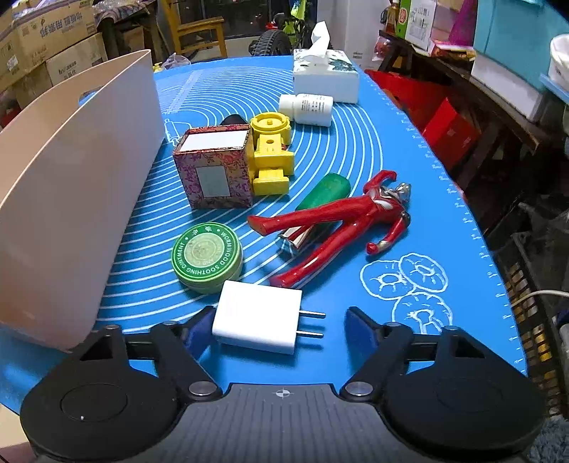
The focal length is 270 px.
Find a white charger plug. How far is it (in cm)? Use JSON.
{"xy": [258, 325], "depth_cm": 14.0}
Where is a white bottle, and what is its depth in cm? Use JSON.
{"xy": [307, 109], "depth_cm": 26.9}
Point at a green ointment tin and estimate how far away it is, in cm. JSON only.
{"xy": [207, 261], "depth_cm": 16.9}
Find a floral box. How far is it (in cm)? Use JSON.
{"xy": [213, 170], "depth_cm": 18.8}
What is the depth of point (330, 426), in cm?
4.6
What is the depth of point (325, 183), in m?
0.201
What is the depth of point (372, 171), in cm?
24.7
